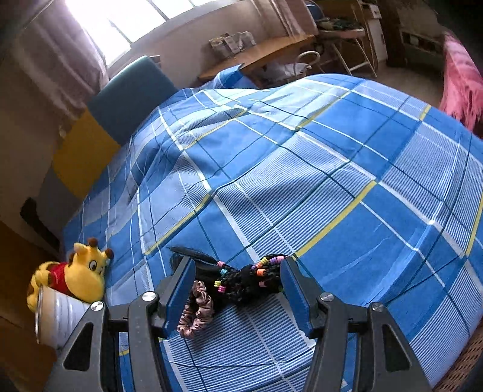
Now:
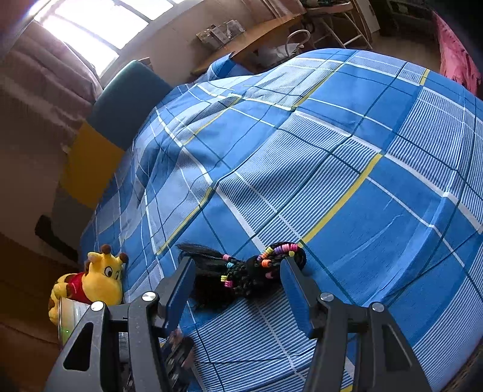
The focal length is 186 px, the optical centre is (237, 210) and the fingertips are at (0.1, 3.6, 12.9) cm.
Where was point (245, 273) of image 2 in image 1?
[238, 280]
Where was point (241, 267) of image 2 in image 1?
[235, 274]
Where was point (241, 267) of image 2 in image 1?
[236, 274]
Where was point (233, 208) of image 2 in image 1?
[230, 217]
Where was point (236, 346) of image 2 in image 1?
[223, 351]
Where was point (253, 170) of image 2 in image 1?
[253, 183]
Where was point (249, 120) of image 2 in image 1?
[253, 134]
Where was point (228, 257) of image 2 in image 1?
[222, 264]
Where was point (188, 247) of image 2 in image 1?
[181, 250]
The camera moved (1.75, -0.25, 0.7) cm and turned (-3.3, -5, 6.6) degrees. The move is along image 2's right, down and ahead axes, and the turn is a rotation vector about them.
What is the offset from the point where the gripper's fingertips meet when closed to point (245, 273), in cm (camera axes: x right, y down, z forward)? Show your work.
Same point in image 1: (238, 280)
Lens distortion: too large to triangulate
Estimated depth: about 16.7 cm
Right of the camera: about 0.7 cm
Down from the camera: about 5.9 cm
From the fingertips = (right, down, depth) - fingertips = (0.7, 5.9, 16.7) - (0.1, 3.6, 12.9) = (0.6, 2.3, 3.8) cm
Would the fingertips close on that exact spot? no
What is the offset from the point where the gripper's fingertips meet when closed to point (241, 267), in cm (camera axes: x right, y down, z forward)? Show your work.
Same point in image 1: (236, 274)
Lens distortion: small
Without the rotation = (236, 274) rotated by (3.3, 5, -6.6) degrees = (259, 261)
Disparity in x = 259 - 241 = 18 px
Pixels from centre = 259 - 237 = 22 px
Depth = (focal length * move right - pixels from centre * move ahead) / disparity = (186 * 1.75 - 22 * 0.7) / 18 = (325.5 - 15.4) / 18 = 310.1 / 18 = 17.2 cm
Right of the camera: about 0.4 cm
Down from the camera: about 5.5 cm
From the fingertips = (right, down, depth) - fingertips = (0.4, 5.5, 17.2) - (0.1, 3.6, 12.9) = (0.3, 1.9, 4.3) cm
Would the fingertips close on that exact spot? no
